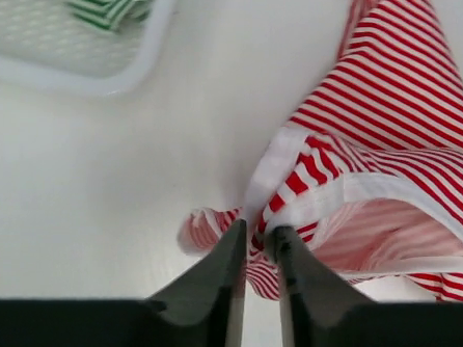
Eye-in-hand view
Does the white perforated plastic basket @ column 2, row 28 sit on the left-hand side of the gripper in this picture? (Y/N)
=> Y
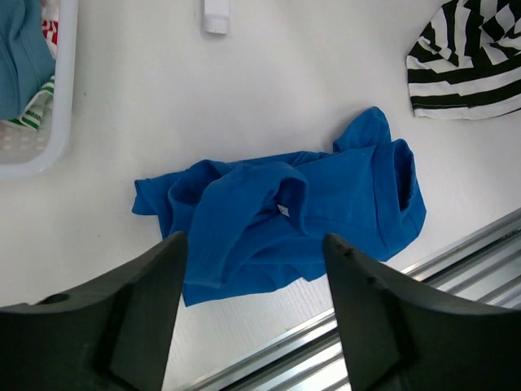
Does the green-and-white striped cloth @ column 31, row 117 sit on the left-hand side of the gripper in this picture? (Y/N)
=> Y
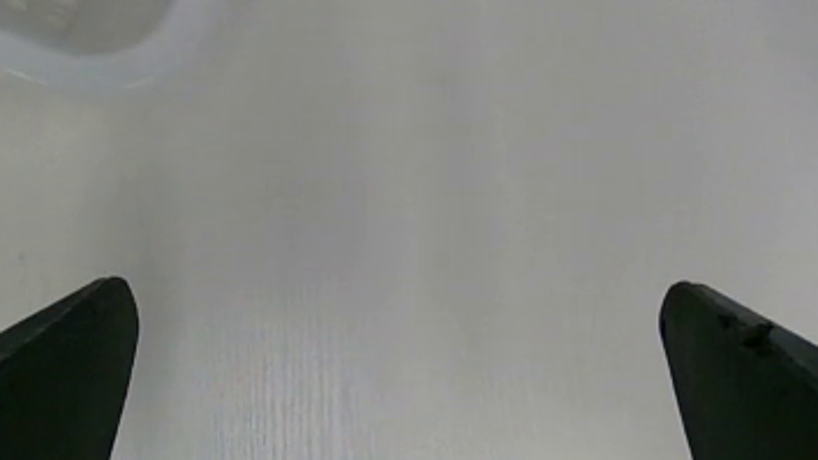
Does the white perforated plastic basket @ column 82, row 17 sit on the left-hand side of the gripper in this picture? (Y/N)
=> Y
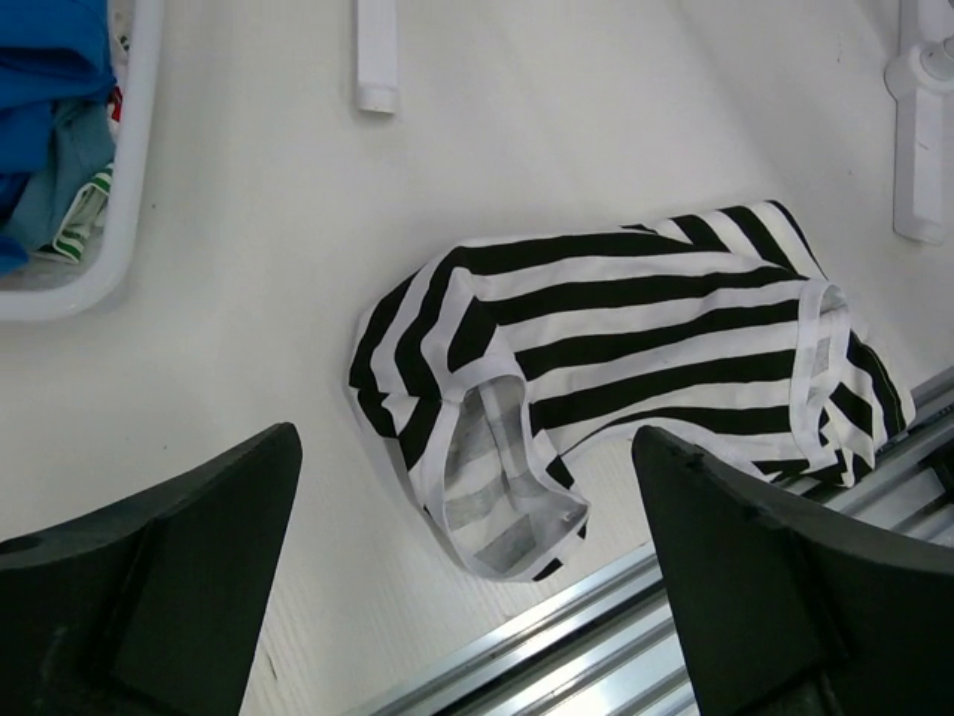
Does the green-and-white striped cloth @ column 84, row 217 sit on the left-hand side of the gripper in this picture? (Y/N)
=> Y
